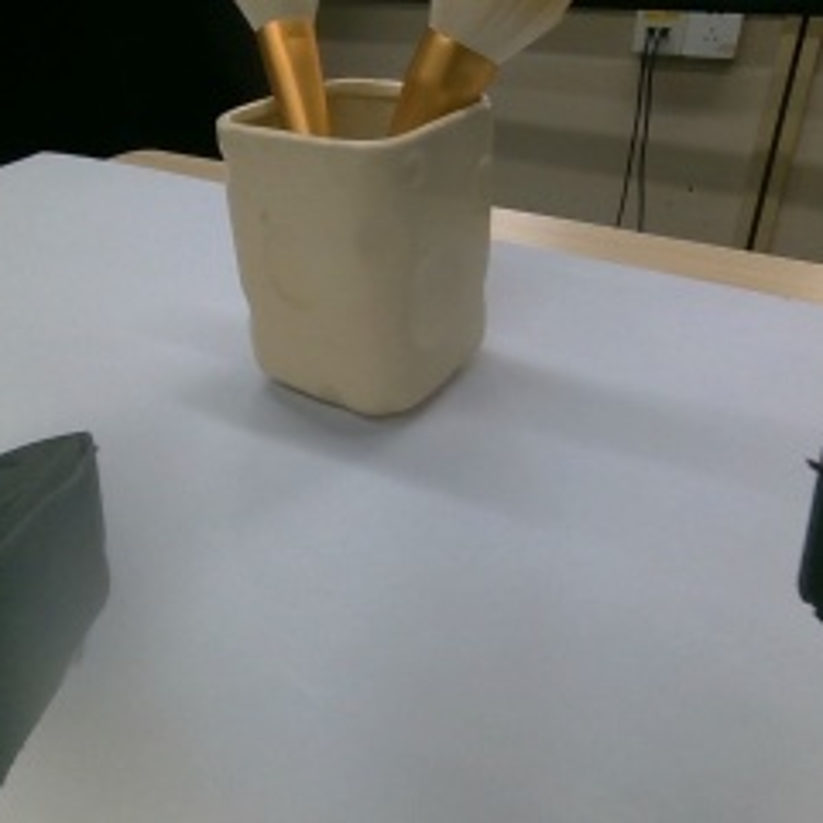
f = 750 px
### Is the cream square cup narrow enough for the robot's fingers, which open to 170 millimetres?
yes

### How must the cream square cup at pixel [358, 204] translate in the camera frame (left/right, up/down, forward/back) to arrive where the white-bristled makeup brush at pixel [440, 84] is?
28 millimetres right, 47 millimetres up and 19 millimetres forward

